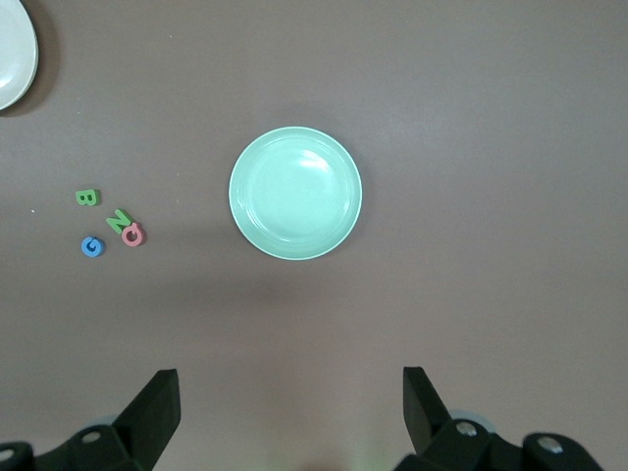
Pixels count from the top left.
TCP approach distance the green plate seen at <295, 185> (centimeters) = 43.1
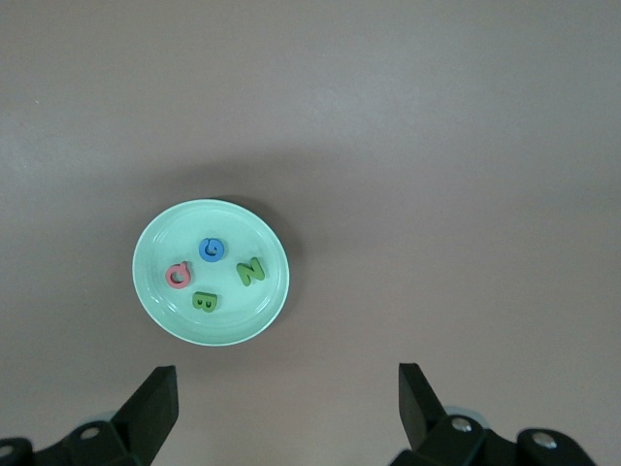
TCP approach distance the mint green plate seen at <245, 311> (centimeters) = 33.6
